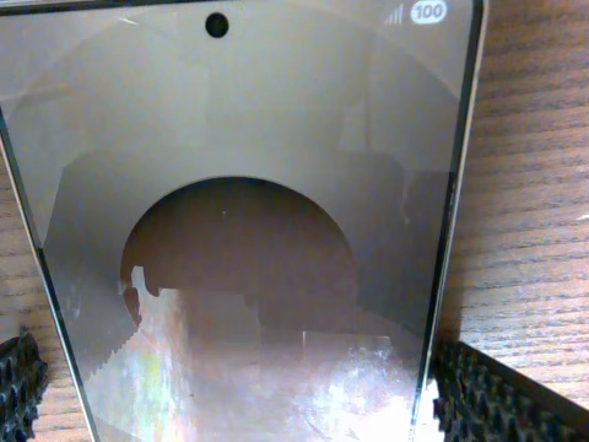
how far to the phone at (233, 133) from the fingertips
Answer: 5.5 cm.
